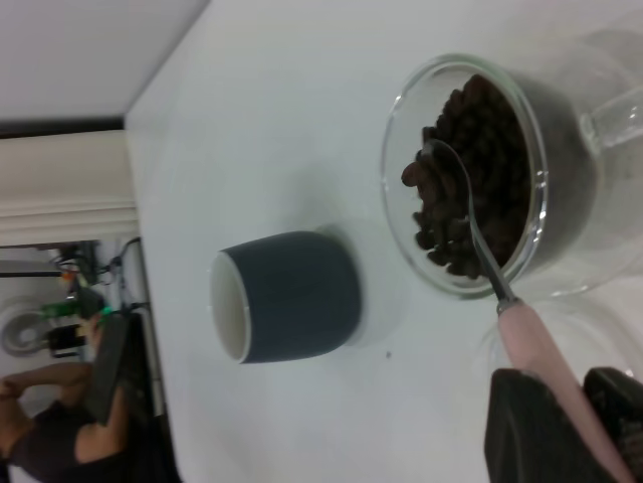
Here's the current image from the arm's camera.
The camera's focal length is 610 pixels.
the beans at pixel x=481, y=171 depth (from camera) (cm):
24
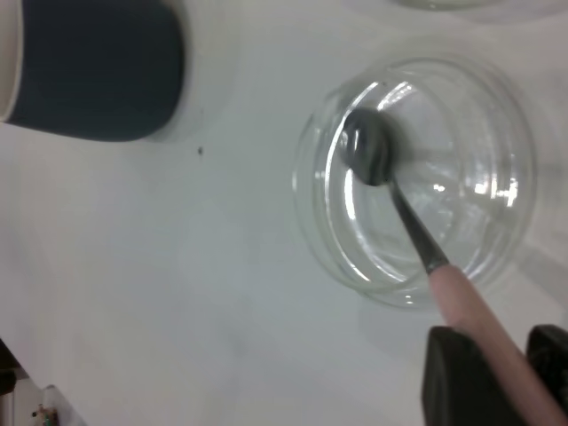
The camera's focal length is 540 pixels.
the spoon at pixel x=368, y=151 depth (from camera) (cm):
21
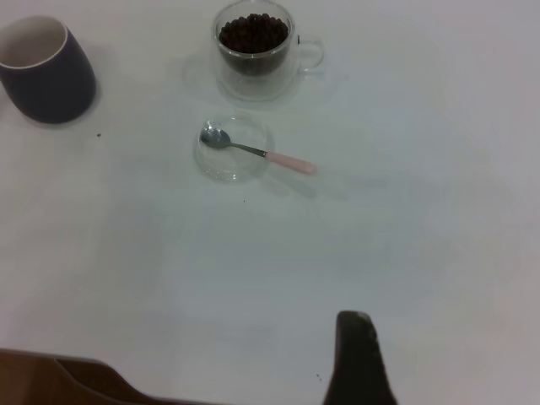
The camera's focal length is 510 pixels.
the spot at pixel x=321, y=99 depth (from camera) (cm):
59
